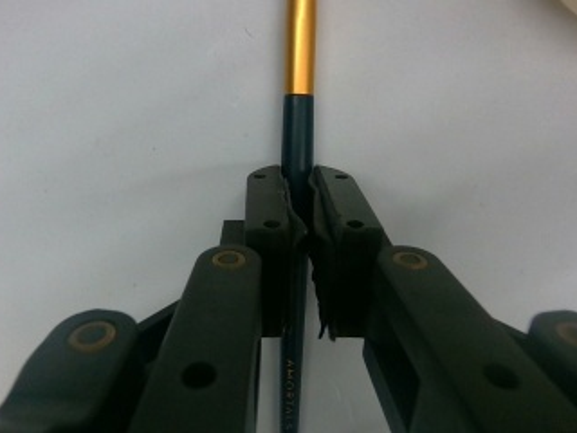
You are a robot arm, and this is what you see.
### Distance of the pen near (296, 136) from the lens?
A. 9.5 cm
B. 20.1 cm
A

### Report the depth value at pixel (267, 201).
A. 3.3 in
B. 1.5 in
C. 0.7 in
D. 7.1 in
A

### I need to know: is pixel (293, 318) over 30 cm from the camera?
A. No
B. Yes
A

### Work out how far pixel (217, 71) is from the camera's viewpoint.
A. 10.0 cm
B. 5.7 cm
A

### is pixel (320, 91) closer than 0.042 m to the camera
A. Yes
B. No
B

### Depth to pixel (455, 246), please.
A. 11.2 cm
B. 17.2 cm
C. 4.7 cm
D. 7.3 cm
A

